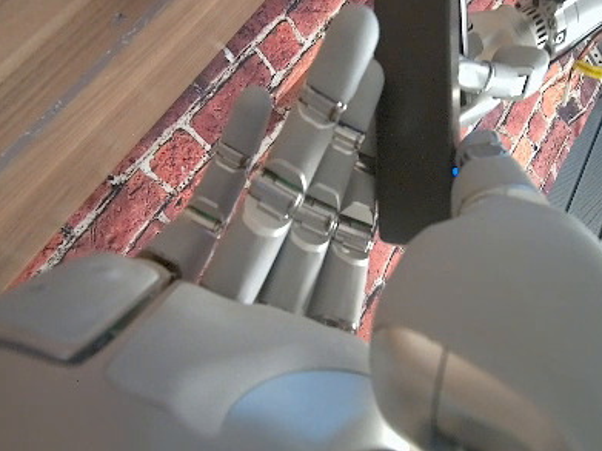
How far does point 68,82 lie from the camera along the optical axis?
0.283m

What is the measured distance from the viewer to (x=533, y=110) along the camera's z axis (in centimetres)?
90.7

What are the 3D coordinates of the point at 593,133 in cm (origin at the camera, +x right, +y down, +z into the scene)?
(167.0, -48.6, 185.1)

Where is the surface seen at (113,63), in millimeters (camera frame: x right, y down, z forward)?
(-171, -137, 325)

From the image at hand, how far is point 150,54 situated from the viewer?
0.381 metres

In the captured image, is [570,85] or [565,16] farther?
[570,85]

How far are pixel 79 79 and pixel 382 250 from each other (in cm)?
58.4

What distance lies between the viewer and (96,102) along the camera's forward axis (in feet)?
1.142

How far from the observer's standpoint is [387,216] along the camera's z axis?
120 mm

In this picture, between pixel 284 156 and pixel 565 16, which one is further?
pixel 565 16

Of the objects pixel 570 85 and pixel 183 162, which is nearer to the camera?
pixel 183 162

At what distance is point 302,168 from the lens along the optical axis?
0.101 m

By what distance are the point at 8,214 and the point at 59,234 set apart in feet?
0.607

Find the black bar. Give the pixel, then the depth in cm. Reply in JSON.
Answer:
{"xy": [419, 76], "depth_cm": 10.7}

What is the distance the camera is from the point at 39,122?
0.287 m

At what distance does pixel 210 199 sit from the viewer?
11.5cm

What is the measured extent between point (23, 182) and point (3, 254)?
0.122 meters

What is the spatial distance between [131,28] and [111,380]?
1.101 feet
